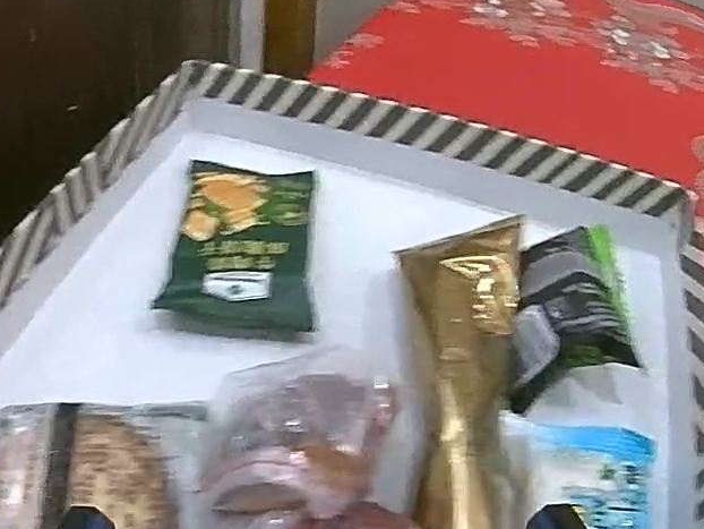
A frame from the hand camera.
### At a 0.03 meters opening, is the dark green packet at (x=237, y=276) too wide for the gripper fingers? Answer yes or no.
yes

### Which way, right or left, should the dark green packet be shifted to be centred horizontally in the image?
right

